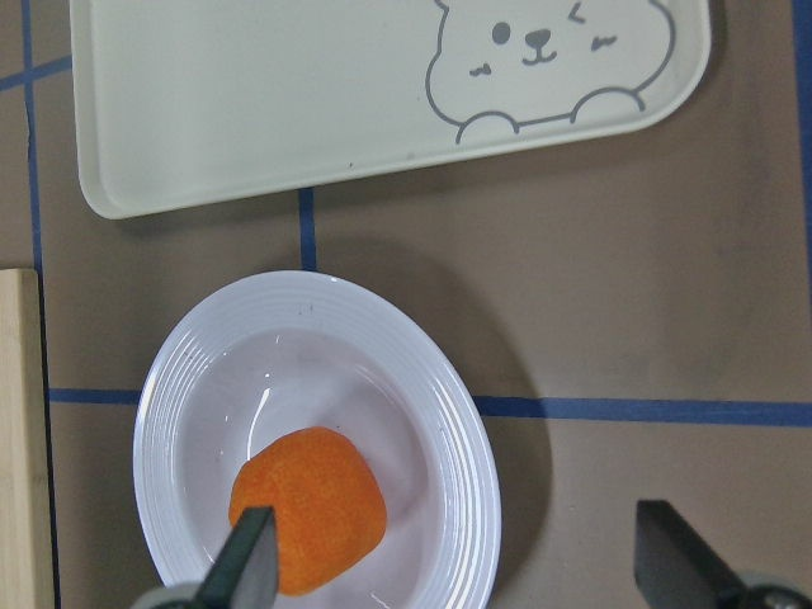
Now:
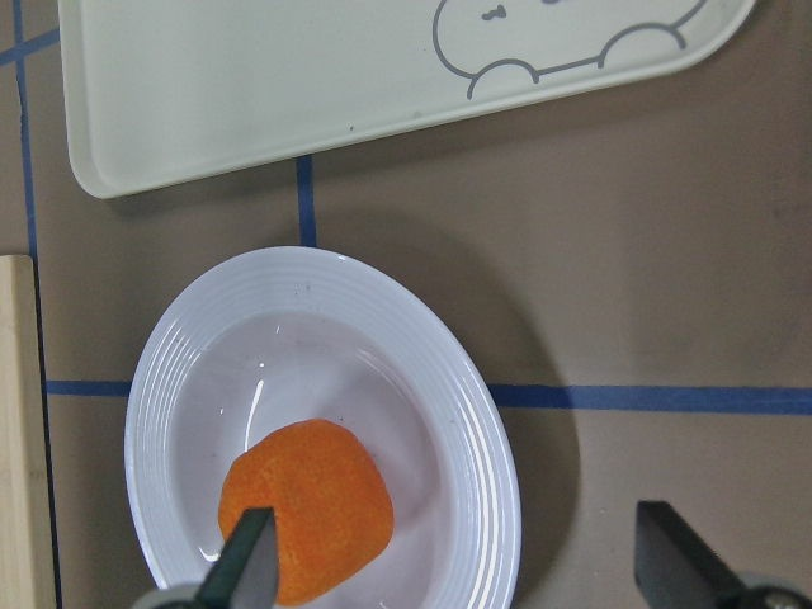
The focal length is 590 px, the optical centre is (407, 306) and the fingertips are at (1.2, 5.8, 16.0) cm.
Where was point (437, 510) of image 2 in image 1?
[426, 508]
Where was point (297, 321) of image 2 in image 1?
[300, 338]
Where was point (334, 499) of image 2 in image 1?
[335, 498]
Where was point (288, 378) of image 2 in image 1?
[290, 390]
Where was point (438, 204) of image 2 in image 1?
[428, 235]
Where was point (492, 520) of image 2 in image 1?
[476, 518]
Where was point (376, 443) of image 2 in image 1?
[370, 448]
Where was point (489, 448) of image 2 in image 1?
[473, 453]
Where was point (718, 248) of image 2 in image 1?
[671, 280]
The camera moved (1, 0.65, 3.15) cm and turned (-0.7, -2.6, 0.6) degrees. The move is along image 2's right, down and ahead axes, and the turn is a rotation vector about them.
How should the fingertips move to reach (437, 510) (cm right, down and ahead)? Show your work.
In image 1: (426, 508)
Lens distortion: small
With the camera's turn undone = (426, 508) rotated by (0.7, 2.6, -0.6) degrees = (455, 500)
Shift in x = 455 - 437 = 18 px
Pixels from centre = 455 - 407 = 48 px
Depth = (focal length * move right - pixels from centre * move ahead) / shift = (590 * 1 - 48 * 3.15) / 18 = (590 - 151.2) / 18 = 438.8 / 18 = 24.4 cm
Right of the camera = (x - centre x) * depth / focal length = (437 - 407) * 24.4 / 590 = 1.2 cm
Down from the camera = (y - centre y) * depth / focal length = (510 - 306) * 24.4 / 590 = 8.4 cm
From the fingertips = (right, down, depth) - fingertips = (1.2, 8.4, 24.4) - (1.2, 5.8, 16.0) = (0.0, 2.6, 8.4) cm
Between the fingers? no
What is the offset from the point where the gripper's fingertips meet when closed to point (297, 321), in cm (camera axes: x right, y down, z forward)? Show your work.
In image 1: (300, 338)
Lens distortion: small
With the camera's turn undone = (300, 338) rotated by (0.7, 2.6, -0.6) degrees = (328, 332)
Shift in x = 328 - 297 = 31 px
Pixels from centre = 328 - 407 = -79 px
Depth = (focal length * move right - pixels from centre * move ahead) / shift = (590 * 1 - (-79) * 3.15) / 31 = (590 - (-248.85)) / 31 = 838.85 / 31 = 27.1 cm
Right of the camera = (x - centre x) * depth / focal length = (297 - 407) * 27.1 / 590 = -5.1 cm
Down from the camera = (y - centre y) * depth / focal length = (321 - 306) * 27.1 / 590 = 0.7 cm
From the fingertips = (right, down, depth) - fingertips = (-5.1, 0.7, 27.1) - (1.2, 5.8, 16.0) = (-6.3, -5.1, 11.1) cm
Between the fingers? no
